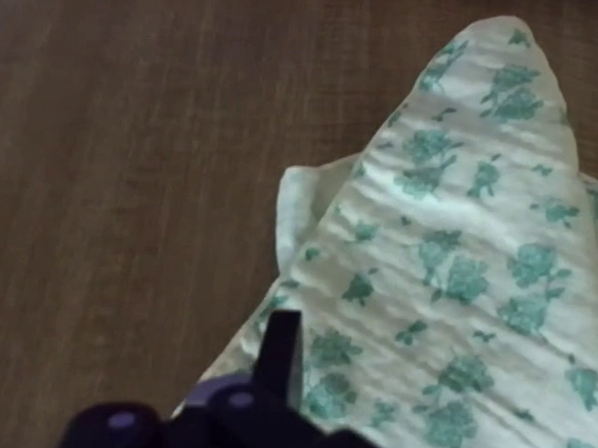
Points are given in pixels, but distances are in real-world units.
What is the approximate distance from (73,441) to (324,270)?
112 mm

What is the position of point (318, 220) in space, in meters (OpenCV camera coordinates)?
(0.006, -0.001, 0.217)

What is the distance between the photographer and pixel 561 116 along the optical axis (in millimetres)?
214

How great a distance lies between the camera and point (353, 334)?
195 millimetres

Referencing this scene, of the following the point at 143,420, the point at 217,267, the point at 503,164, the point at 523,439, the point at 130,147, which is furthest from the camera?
the point at 130,147

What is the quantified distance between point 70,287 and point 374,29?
0.163 meters

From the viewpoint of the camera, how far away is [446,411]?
0.182 metres

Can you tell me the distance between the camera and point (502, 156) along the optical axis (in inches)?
8.13

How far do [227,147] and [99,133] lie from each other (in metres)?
0.048

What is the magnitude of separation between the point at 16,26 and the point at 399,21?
15.8cm

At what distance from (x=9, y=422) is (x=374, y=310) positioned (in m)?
0.113

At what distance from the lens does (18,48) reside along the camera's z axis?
0.284 m

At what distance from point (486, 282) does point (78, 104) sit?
170mm

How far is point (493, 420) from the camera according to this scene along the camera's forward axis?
180 mm

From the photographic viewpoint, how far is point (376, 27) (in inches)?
11.50

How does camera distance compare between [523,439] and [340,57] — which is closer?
[523,439]

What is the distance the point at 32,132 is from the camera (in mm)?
262

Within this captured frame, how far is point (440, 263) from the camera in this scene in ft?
0.664

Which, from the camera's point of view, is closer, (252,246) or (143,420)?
(143,420)

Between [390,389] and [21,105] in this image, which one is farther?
[21,105]

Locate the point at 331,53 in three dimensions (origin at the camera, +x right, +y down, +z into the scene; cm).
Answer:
(1.4, -7.1, 28.4)

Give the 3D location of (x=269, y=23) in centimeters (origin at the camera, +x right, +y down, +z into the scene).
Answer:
(-1.2, -8.5, 29.3)

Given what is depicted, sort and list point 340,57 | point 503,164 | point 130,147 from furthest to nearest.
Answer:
1. point 340,57
2. point 130,147
3. point 503,164
